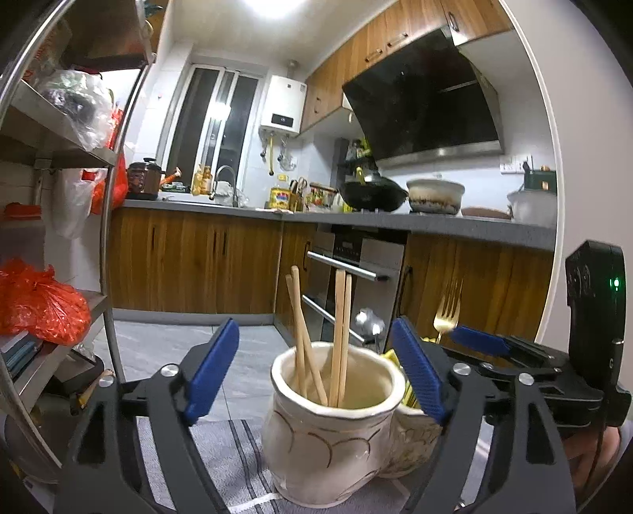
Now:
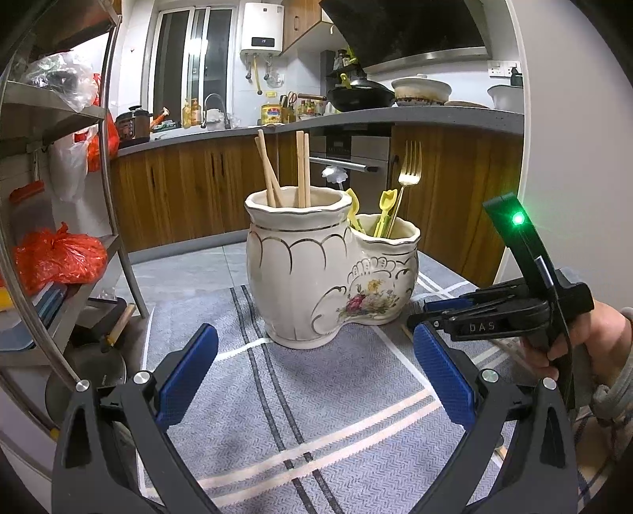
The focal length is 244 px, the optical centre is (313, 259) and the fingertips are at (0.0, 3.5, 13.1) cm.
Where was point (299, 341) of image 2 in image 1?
[316, 504]
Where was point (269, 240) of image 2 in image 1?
[306, 435]
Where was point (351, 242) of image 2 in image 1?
[394, 423]
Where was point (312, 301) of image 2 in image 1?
[344, 486]
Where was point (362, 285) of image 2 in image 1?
[394, 457]
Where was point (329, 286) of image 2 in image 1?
[365, 473]
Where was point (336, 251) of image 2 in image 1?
[381, 443]
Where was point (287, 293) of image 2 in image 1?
[316, 480]
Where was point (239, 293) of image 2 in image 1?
[241, 435]
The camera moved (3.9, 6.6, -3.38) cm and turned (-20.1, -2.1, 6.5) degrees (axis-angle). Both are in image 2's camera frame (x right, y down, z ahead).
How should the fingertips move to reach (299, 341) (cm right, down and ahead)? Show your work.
In image 1: (316, 504)
Lens distortion: too large to triangulate
Depth: about 21.0 cm
Right of the camera: about -1.2 cm
Down from the camera: about 7.3 cm
Offset = (right, down, depth) - fingertips = (-1.2, 7.3, 21.0) - (0.0, 3.5, 13.1) = (-1.2, 3.8, 7.9) cm
Would the fingertips close on that exact spot? no
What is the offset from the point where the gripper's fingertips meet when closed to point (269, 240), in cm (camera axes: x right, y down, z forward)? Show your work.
In image 1: (306, 435)
Lens distortion: too large to triangulate
Depth: about 16.7 cm
Right of the camera = (x - centre x) * depth / focal length = (269 - 313) * 16.7 / 244 = -3.0 cm
Down from the camera = (y - centre y) * depth / focal length = (240 - 259) * 16.7 / 244 = -1.3 cm
Offset = (right, down, depth) - fingertips = (-3.0, -1.3, 16.7) - (0.0, 3.5, 13.1) = (-3.0, -4.8, 3.6) cm
Would the fingertips close on that exact spot? no
